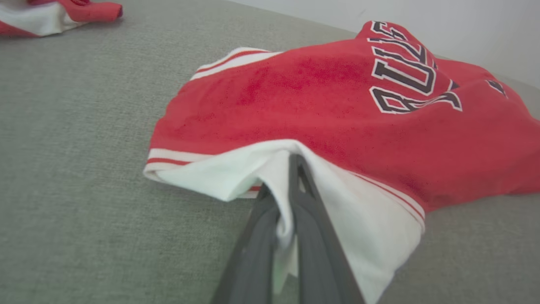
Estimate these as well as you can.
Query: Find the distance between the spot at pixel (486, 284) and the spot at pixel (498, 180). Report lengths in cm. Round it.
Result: 8 cm.
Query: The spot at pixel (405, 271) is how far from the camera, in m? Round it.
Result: 0.13 m.
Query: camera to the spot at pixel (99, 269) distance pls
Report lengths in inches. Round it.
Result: 4 in.
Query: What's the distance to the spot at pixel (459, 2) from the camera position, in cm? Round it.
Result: 50 cm.
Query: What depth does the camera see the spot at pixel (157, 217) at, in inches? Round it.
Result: 5 in.
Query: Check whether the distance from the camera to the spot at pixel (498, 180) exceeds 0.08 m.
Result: Yes.
